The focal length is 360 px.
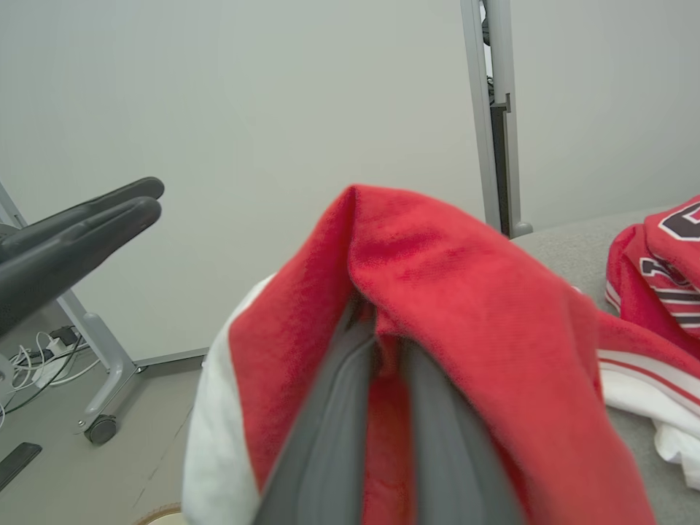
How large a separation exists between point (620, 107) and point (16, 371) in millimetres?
1880

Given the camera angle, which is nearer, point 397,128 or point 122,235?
point 122,235

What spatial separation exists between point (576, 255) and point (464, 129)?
14.67 inches

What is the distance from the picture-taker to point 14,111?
0.713 metres

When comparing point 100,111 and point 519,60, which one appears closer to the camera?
point 519,60

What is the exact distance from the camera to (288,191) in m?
0.741

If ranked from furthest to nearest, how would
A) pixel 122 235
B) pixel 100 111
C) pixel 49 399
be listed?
pixel 49 399 > pixel 100 111 > pixel 122 235

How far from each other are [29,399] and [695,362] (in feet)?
5.113

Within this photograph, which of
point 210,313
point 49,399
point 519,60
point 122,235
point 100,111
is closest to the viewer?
point 122,235

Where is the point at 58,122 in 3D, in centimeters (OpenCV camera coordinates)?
(-55.0, -26.6, 71.6)

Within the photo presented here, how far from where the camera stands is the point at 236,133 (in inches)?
27.42

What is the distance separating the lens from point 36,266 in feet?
0.414

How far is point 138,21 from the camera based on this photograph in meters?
0.621

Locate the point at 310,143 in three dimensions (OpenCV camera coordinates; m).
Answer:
(-0.074, -0.228, 0.691)

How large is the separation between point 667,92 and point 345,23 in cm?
59.5

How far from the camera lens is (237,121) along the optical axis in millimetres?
685

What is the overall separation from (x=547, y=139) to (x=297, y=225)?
53.0 centimetres

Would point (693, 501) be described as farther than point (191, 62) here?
No

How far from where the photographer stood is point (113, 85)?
675mm

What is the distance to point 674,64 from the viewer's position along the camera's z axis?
54.8 cm

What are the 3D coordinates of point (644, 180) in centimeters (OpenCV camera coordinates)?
(60.1, -16.9, 65.4)

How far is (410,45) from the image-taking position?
1.955ft

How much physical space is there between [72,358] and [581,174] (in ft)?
5.311
